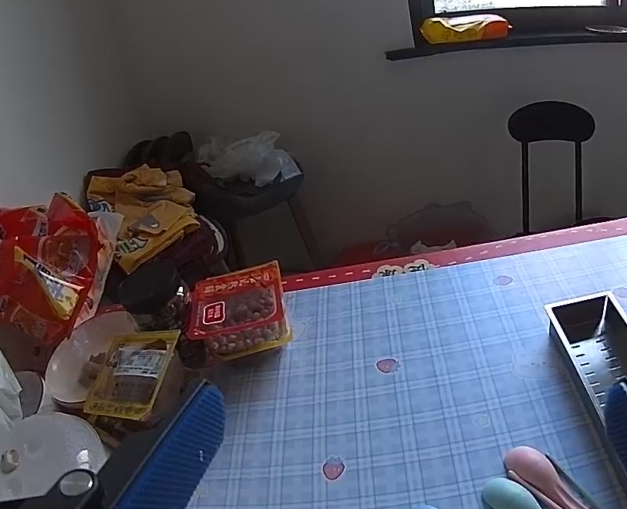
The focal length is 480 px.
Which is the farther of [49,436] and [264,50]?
[264,50]

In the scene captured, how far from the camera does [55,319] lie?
66.1 cm

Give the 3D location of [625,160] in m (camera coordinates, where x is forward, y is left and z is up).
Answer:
(1.375, -1.064, 0.337)

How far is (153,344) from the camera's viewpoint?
578 millimetres

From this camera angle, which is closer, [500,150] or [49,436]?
[49,436]

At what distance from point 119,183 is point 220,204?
0.260 m

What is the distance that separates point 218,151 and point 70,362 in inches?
27.76

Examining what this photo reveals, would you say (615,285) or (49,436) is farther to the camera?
(615,285)

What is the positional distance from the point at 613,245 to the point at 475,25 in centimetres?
82.8

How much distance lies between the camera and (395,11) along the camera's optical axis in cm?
119.2

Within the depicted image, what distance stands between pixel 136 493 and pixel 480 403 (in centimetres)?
49.8

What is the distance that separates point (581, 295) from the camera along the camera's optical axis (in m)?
0.597

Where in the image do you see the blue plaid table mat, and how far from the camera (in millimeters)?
[401,392], 554 millimeters

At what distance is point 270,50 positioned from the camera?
126.2 centimetres

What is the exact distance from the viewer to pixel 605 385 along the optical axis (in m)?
0.469

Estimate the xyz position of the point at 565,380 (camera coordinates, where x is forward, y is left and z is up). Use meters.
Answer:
(0.496, -0.293, -0.153)

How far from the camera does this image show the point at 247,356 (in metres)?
0.669

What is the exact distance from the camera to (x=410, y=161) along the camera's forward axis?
1417 millimetres
